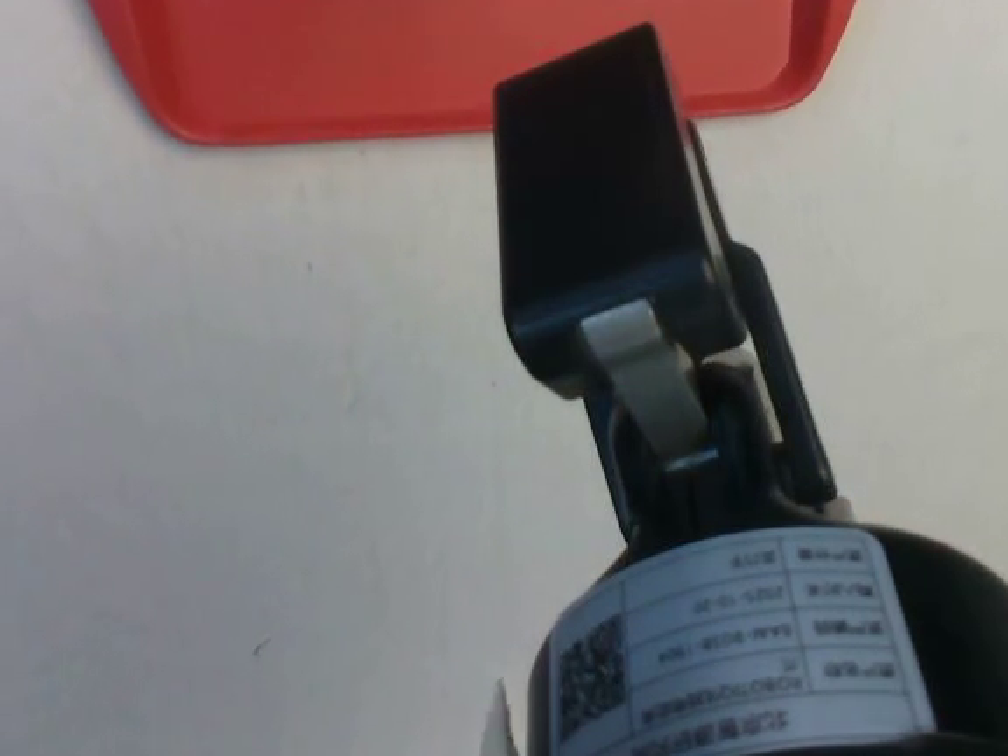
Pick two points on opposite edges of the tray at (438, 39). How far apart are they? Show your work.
Physical size ≈ 36.5 cm
Opposite edges: (111, 48), (835, 48)
Size in the image = 835 − 111 = 724 px
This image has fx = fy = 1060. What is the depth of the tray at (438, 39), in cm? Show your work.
Depth = focal length × physical size / size in the image = 1060 × 36.5 / 724 = 53.4 cm
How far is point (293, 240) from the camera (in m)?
0.57
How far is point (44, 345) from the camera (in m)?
0.57
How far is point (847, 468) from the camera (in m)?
0.69
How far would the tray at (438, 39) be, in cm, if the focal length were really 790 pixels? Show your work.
Depth = focal length × physical size / size in the image = 790 × 36.5 / 724 = 39.8 cm
